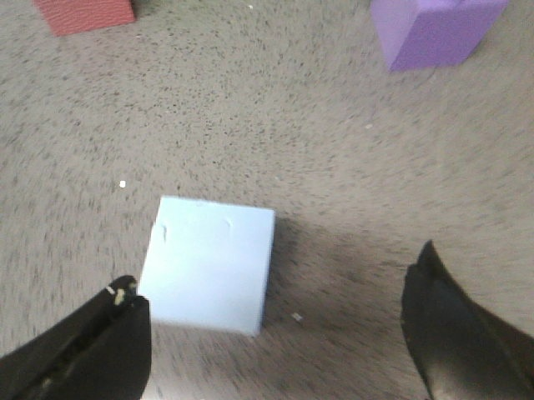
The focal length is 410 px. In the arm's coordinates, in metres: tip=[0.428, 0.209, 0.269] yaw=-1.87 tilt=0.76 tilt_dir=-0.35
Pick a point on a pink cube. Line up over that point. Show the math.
Pink cube: at (68, 17)
Where the gripper would land: (264, 335)
Gap right in the picture: about -0.136 m
Gap up in the picture: about 0.214 m
Picture right, in the arm's axes = (cos(yaw), sin(yaw)) = (cos(-1.87), sin(-1.87)) = (-0.295, -0.956)
Picture up, in the arm's axes = (-sin(yaw), cos(yaw)) = (0.956, -0.295)
Move = gap right * picture right + gap up * picture up = -0.136 * (-0.295, -0.956) + 0.214 * (0.956, -0.295) = (0.245, 0.067) m
New position = tip + move = (0.428, 0.209) + (0.245, 0.067) = (0.673, 0.276) m
Distance to move = sqrt(0.245^2 + 0.067^2) = 0.254 m
Lined up to begin with (within 0.02 m)? 0.254 >= 0.02, so no
